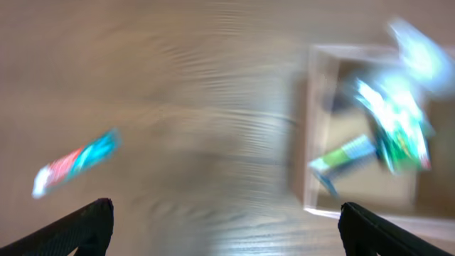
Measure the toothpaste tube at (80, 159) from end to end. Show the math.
Real span ≈ 17.6 cm
Endpoints: (33, 187), (119, 137)
Span in pixels = sqrt((119 - 33)^2 + (187 - 137)^2) = 99 px
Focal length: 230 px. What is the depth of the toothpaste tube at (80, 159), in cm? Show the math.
Depth = focal length * real span / span in pixels = 230 * 17.6 / 99 = 40.9 cm
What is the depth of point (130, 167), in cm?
38.3
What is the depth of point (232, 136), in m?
0.37
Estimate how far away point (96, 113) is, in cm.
39.1
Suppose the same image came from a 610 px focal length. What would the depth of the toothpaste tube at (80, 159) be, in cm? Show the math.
Depth = focal length * real span / span in pixels = 610 * 17.6 / 99 = 108.4 cm
